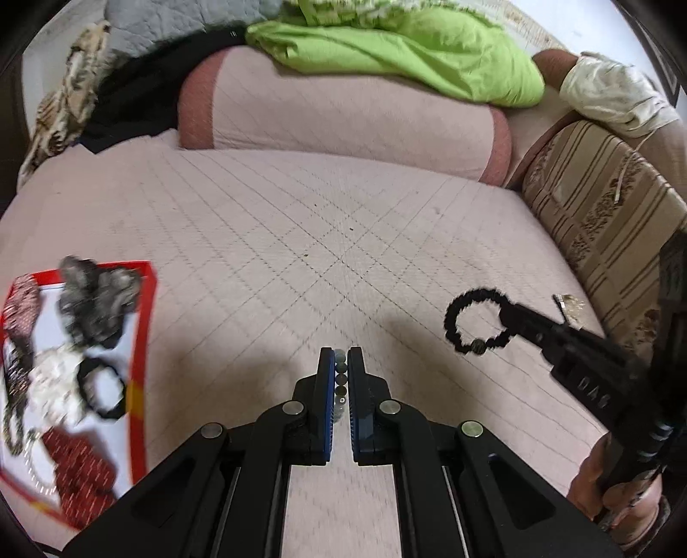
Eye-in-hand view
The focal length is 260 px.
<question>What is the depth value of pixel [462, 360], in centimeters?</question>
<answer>25.4 centimeters.</answer>
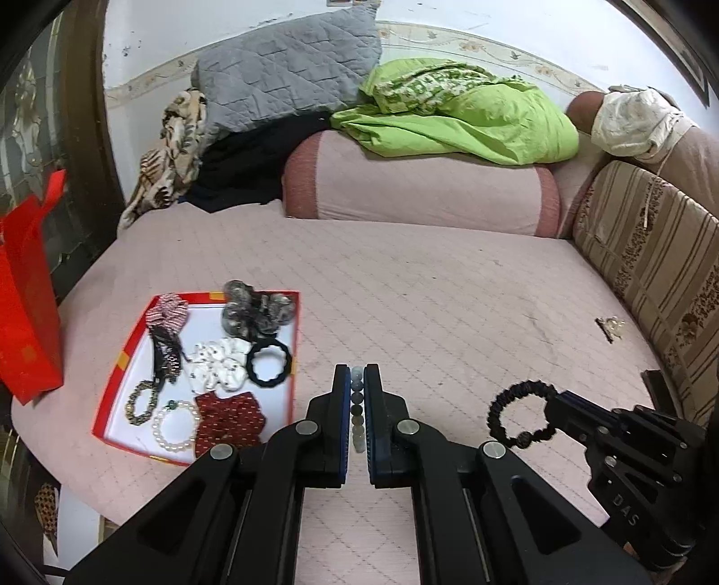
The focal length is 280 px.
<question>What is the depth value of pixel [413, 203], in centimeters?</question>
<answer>65.3 centimeters.</answer>
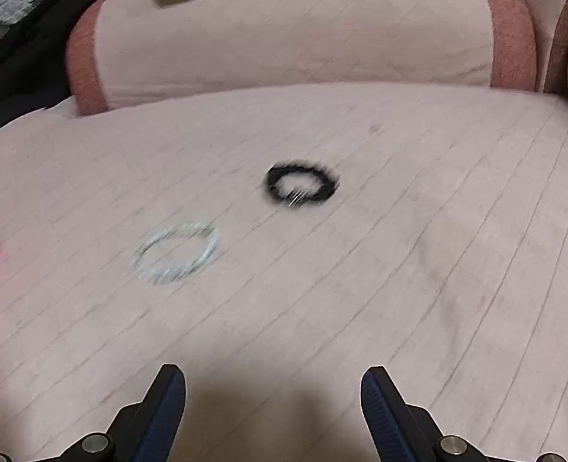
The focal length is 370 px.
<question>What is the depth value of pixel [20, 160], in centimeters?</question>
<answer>45.0 centimeters.</answer>
